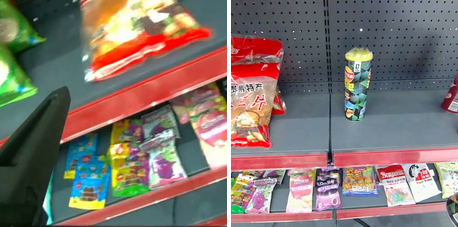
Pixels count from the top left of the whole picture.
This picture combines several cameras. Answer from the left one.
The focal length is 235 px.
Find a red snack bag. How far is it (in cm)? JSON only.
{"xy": [138, 23], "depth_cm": 30.9}
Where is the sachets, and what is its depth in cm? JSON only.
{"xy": [158, 160], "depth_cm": 66.2}
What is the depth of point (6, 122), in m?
0.360
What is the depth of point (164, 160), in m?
0.656
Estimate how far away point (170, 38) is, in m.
0.316
